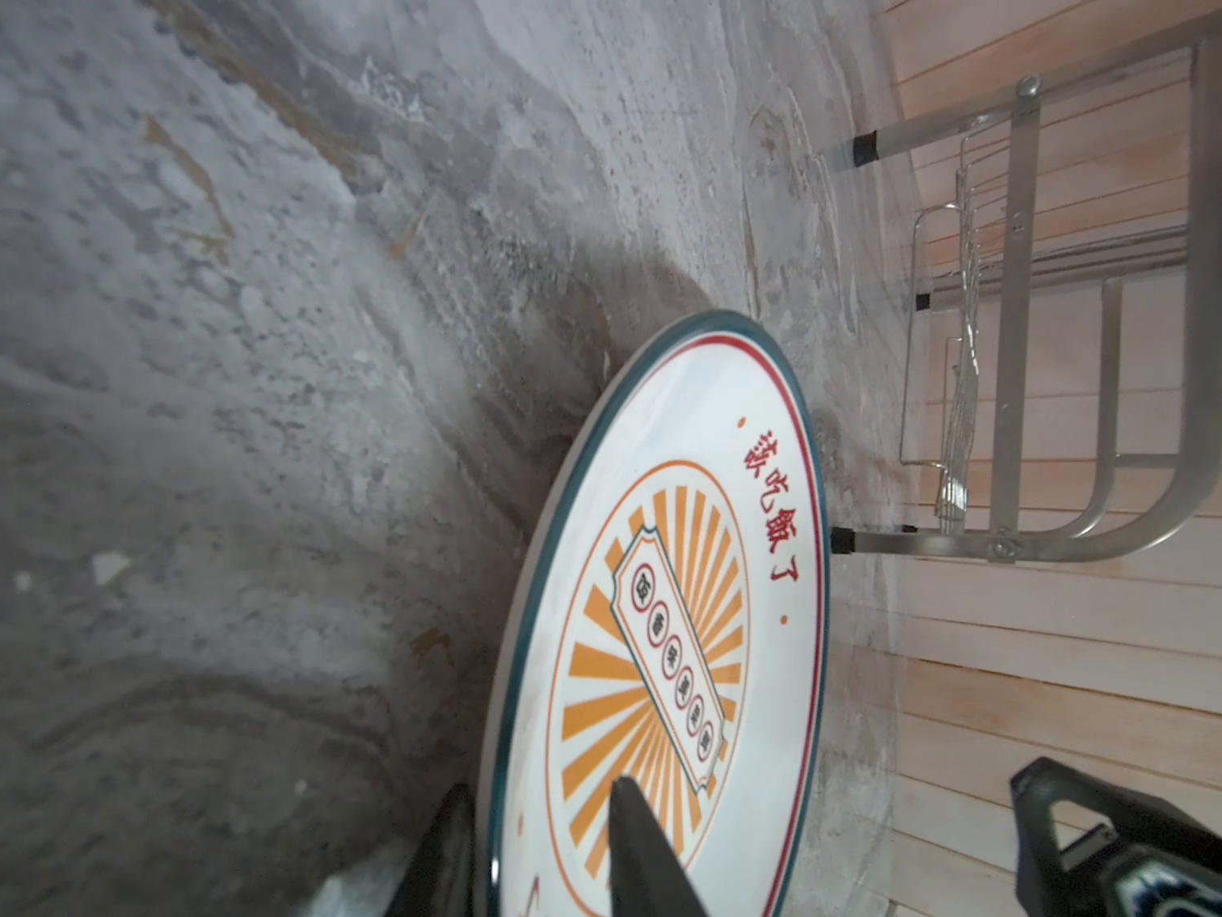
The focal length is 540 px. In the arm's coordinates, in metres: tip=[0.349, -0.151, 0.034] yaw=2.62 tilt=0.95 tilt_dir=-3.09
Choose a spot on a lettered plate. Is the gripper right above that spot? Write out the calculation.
Lettered plate: at (659, 678)
Going straight down, the gripper lands at: (514, 803)
Error right in the image ~ 0.070 m
Error up in the image ~ 0.002 m
Image right, in the arm's axes = (cos(yaw), sin(yaw)) = (cos(2.62), sin(2.62)) = (-0.867, 0.498)
Image up, in the arm's axes = (-sin(yaw), cos(yaw)) = (-0.498, -0.867)
Move = error right * image right + error up * image up = 0.070 * (-0.867, 0.498) + 0.002 * (-0.498, -0.867) = (-0.062, 0.033) m
Goal = tip + move = (0.349, -0.151) + (-0.062, 0.033) = (0.287, -0.118) m
Length of the move = sqrt((-0.062)**2 + 0.033**2) = 0.070 m
Lined up (within 0.02 m)? 0.070 >= 0.02, so no
